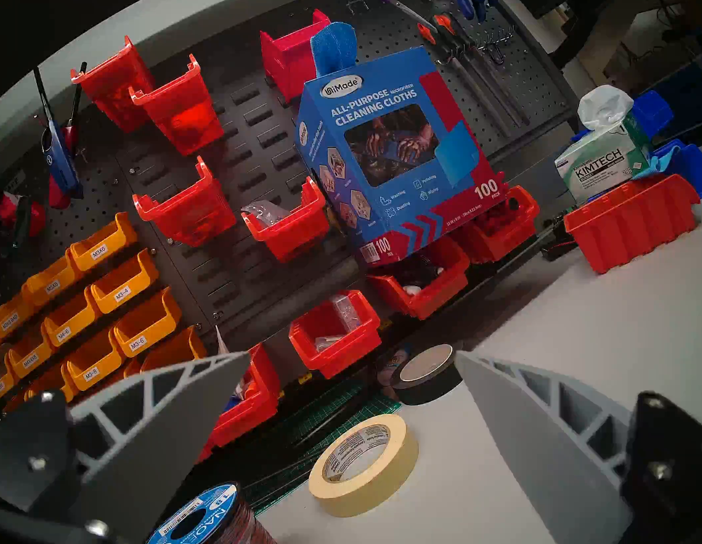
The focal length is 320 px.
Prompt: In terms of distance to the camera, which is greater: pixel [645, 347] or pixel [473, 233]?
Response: pixel [473, 233]

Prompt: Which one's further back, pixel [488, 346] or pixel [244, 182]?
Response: pixel [244, 182]

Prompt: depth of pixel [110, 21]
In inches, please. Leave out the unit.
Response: 25.2

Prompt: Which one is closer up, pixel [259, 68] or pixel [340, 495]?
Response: pixel [340, 495]

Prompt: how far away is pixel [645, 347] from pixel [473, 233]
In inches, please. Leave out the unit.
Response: 9.6

